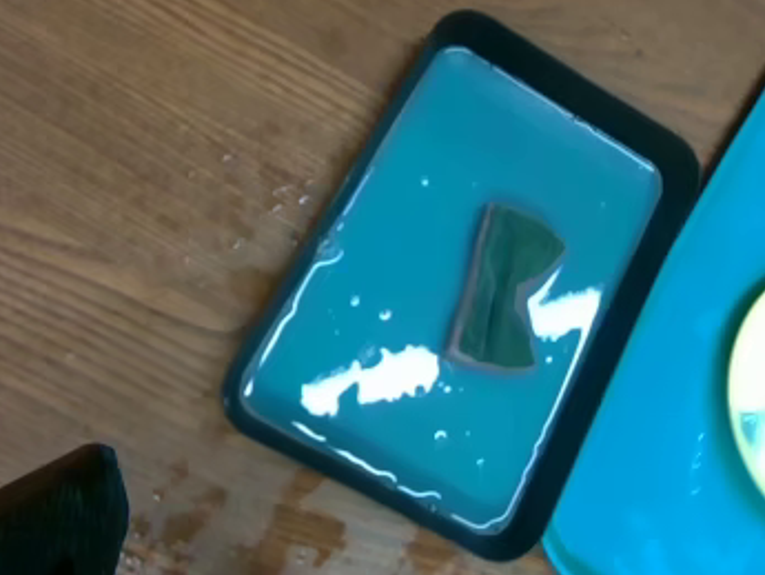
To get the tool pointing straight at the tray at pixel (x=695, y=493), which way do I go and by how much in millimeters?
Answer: right: 136, then down: 269
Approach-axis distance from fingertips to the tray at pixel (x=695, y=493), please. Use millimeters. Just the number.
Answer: 256
